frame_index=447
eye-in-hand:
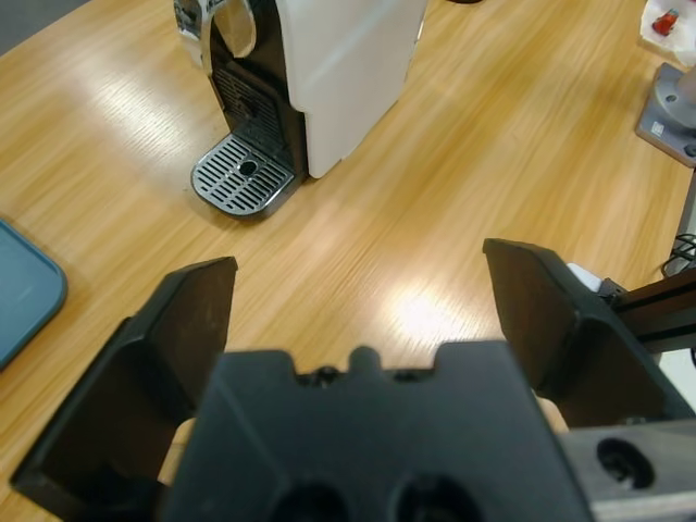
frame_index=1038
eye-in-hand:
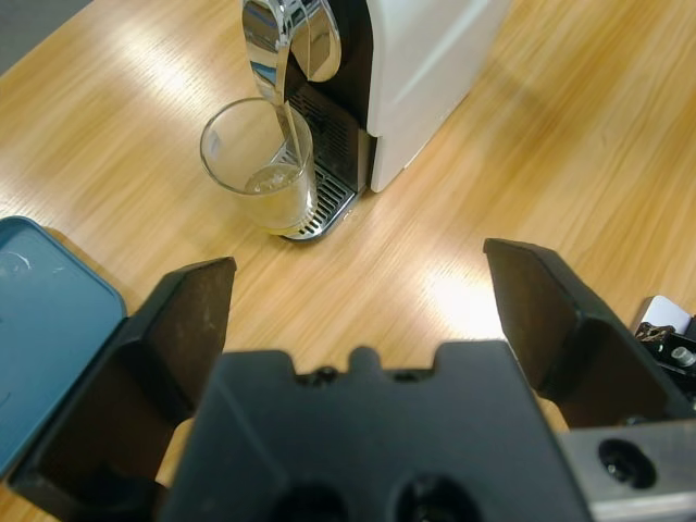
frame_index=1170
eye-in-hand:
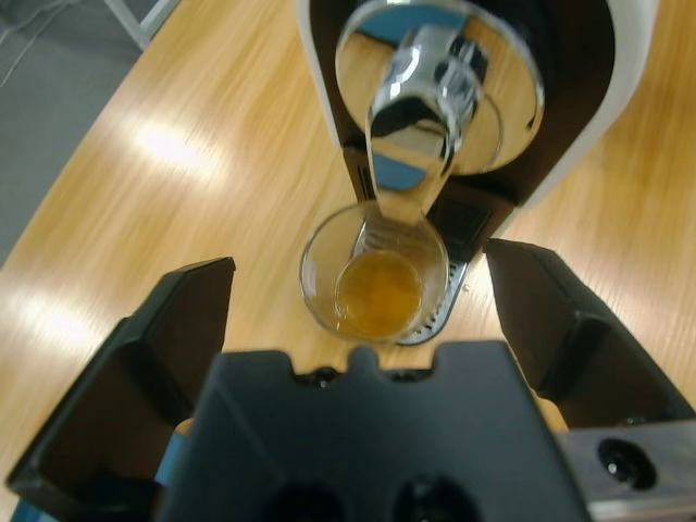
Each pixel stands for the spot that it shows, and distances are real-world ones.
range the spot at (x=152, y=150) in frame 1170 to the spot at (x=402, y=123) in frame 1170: 12.8 inches
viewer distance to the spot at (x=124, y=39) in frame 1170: 55.5 inches
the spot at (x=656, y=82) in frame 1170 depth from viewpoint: 10.9 inches
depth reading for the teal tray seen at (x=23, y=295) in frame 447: 11.0 inches
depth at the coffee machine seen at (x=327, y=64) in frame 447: 9.5 inches
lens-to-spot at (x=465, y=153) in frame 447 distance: 15.5 inches
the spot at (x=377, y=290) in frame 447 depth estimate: 12.7 inches
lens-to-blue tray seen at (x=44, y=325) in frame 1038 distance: 11.0 inches
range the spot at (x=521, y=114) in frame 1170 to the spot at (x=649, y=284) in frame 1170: 9.2 inches
